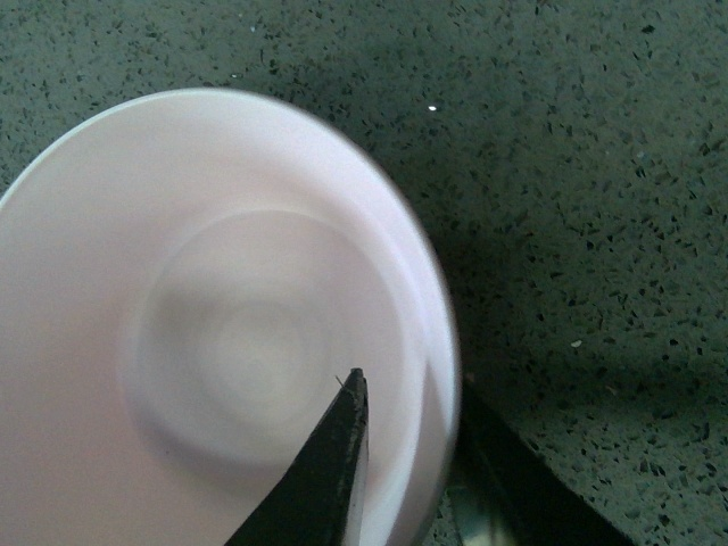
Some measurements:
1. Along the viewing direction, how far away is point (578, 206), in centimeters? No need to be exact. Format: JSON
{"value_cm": 12}
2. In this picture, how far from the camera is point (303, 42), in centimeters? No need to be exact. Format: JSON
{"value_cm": 14}
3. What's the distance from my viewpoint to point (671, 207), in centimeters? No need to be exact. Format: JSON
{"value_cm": 11}
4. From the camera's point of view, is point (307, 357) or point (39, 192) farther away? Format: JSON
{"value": "point (307, 357)"}
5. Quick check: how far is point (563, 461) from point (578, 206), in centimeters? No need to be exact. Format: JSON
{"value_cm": 6}
